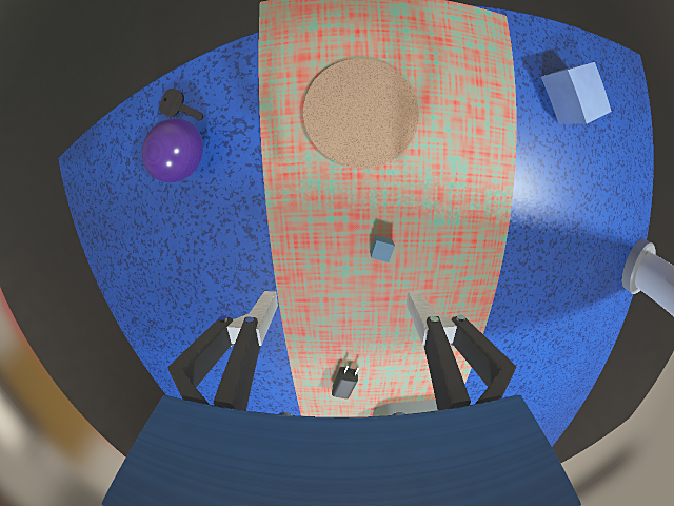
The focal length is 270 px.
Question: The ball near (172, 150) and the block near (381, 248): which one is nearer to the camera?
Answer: The ball

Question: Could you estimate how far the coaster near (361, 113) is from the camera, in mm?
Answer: Roughly 194 mm

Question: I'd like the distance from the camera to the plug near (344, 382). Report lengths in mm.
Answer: Roughly 281 mm

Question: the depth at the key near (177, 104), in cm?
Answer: Roughly 19.3 cm

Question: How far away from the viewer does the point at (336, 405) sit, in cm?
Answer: Roughly 33.1 cm

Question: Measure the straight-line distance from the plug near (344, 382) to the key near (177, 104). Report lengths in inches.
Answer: Roughly 13.5 in

